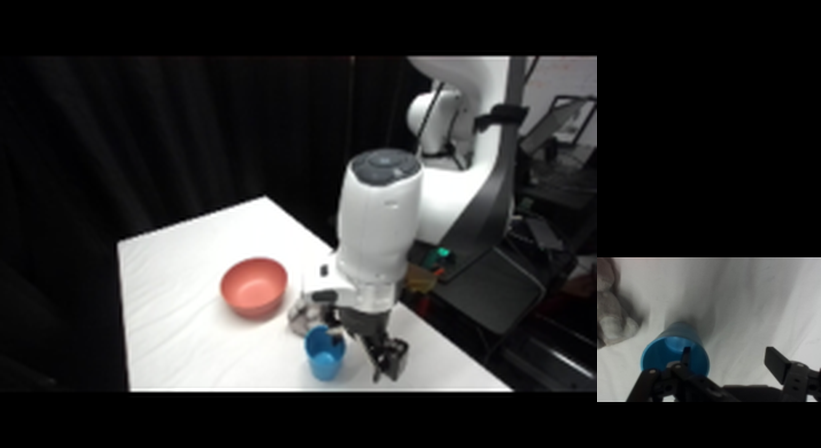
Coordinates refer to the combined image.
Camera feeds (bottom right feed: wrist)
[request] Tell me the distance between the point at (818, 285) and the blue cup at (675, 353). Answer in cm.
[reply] distance from the point at (818, 285) to the blue cup at (675, 353) is roughly 25.2 centimeters
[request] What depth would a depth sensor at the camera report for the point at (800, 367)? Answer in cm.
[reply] The z-distance from the camera to the point at (800, 367) is 10.8 centimeters.
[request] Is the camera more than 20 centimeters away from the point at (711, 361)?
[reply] yes
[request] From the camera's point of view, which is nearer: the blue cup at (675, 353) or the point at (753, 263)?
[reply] For the blue cup at (675, 353) versus the point at (753, 263), closer to the camera is the point at (753, 263).
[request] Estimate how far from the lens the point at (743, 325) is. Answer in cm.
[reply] The range from the camera to the point at (743, 325) is 23.3 centimeters.
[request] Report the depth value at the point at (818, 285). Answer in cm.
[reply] The distance from the camera to the point at (818, 285) is 22.0 centimeters.
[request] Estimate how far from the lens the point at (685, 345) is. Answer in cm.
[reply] Measured from the camera, the point at (685, 345) is 23.5 centimeters away.
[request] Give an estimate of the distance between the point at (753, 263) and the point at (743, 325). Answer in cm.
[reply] distance from the point at (753, 263) to the point at (743, 325) is roughly 9.4 centimeters
